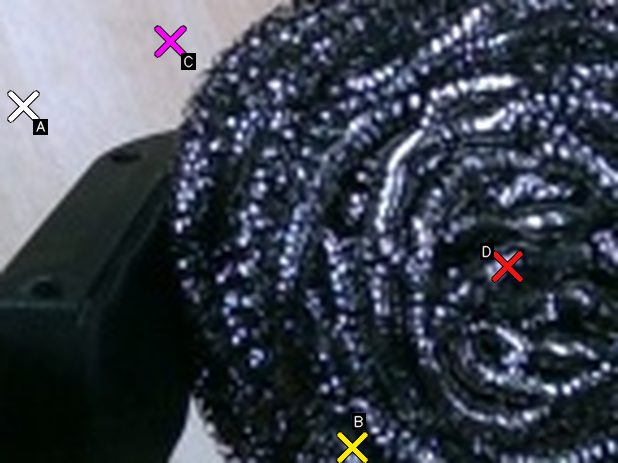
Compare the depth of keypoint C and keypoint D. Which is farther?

keypoint C

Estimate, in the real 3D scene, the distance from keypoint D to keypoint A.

about 15 cm

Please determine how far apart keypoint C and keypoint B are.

about 14 cm

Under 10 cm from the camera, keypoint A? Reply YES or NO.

NO

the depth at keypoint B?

about 7 cm

